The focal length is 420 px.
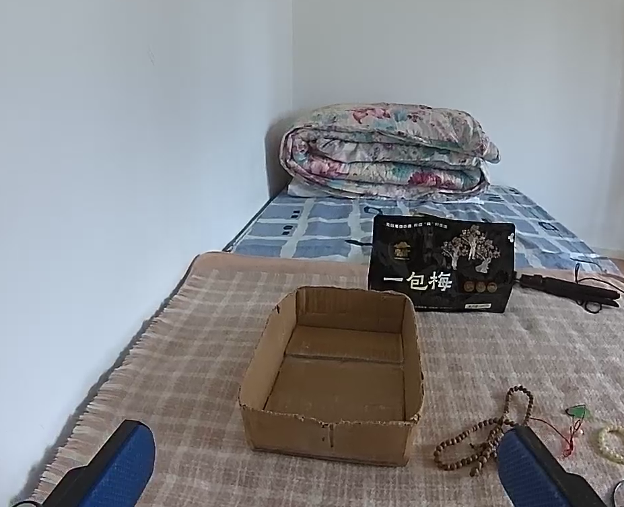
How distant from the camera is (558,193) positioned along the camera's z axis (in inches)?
69.37

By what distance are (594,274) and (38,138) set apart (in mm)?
1038

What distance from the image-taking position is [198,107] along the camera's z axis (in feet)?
2.587

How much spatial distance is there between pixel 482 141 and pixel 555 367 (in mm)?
978

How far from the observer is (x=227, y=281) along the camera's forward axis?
74.7 cm

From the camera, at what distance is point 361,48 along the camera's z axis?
1666 millimetres

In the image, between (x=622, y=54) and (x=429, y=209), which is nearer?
(x=429, y=209)

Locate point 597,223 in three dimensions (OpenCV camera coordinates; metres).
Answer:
(1.458, -0.202, 1.775)

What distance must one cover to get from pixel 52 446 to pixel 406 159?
1.285m

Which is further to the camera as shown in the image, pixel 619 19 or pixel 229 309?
pixel 619 19

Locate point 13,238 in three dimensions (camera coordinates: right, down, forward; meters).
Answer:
(-0.297, -0.026, 0.337)

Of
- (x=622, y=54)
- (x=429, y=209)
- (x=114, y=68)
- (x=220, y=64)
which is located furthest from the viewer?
(x=622, y=54)

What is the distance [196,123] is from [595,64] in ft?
6.071

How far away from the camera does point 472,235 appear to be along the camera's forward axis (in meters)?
0.620

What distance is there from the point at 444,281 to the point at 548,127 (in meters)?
1.506

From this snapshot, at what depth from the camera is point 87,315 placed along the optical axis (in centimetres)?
46.7

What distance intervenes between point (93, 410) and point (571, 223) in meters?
2.115

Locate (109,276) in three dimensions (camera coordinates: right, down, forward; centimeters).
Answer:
(-27.6, 2.4, 51.9)

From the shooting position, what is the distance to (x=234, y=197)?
106.0 centimetres

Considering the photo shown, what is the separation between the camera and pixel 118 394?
448 mm

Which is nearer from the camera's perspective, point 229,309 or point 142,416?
point 142,416

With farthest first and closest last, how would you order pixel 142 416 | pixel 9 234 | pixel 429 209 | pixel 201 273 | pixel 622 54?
1. pixel 622 54
2. pixel 429 209
3. pixel 201 273
4. pixel 142 416
5. pixel 9 234

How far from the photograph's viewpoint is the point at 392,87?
1.712 m
